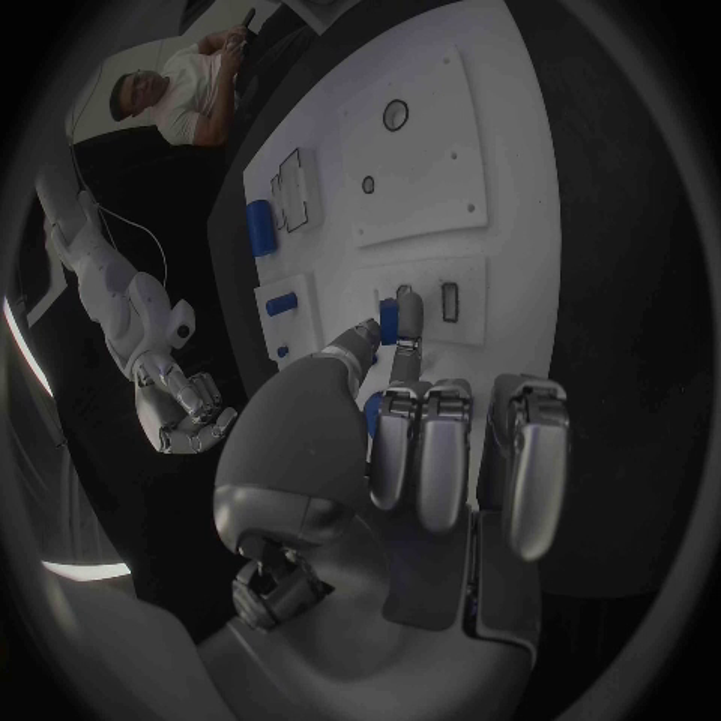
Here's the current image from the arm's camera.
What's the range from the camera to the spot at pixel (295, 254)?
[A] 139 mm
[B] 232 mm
[B]

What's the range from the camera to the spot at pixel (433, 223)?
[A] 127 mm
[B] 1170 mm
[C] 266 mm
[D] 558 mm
[A]

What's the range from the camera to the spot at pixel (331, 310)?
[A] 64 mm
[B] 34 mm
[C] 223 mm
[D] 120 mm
[C]

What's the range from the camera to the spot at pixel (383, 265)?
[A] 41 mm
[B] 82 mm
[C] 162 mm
[C]

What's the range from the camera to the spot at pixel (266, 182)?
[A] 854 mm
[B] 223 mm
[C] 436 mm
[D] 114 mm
[B]

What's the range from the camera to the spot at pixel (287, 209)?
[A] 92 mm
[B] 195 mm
[B]

